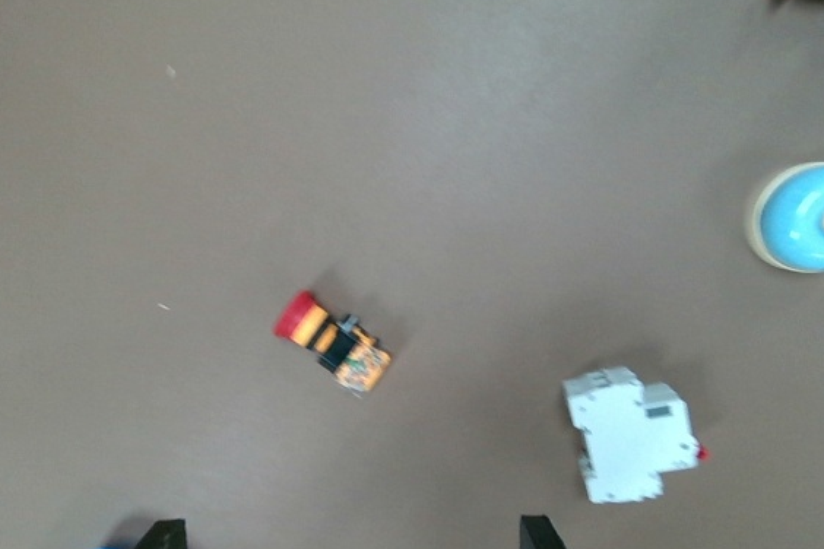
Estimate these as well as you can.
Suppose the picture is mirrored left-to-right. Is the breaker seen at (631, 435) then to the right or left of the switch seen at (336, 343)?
Left.
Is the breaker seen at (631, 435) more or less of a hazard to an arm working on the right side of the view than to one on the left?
More.
